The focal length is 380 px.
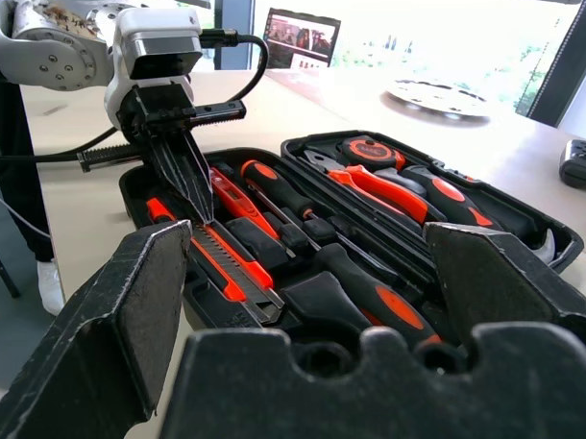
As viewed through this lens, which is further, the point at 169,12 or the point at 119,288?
the point at 169,12

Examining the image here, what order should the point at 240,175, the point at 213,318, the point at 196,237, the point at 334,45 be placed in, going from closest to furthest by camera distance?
the point at 213,318 < the point at 196,237 < the point at 240,175 < the point at 334,45

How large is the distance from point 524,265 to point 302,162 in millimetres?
265

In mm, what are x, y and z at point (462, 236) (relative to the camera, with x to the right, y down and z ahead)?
(38, 4, 85)

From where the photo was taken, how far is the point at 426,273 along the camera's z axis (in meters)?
0.23

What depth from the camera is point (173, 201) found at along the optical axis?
259mm

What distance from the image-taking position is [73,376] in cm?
5.3

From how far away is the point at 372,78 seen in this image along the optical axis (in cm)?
84.4

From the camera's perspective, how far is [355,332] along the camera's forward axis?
0.18 meters

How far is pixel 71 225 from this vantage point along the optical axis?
0.25 m

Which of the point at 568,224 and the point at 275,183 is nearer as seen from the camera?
the point at 275,183

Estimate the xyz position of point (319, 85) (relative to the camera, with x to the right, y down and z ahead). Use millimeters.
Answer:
(50, -257, 724)

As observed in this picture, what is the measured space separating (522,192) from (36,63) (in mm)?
470

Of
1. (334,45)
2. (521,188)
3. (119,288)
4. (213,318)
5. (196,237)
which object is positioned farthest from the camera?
(334,45)

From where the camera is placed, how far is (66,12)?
260mm

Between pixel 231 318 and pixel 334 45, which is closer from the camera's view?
pixel 231 318

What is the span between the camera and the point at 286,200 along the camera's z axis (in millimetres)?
276

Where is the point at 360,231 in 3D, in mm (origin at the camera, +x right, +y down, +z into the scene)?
(45, 8, 254)

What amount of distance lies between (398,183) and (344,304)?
6.60 inches

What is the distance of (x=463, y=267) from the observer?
8.4cm

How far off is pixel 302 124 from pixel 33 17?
31.5cm

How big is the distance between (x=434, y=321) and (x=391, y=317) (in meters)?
0.04

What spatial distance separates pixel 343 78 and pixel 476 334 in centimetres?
82.4
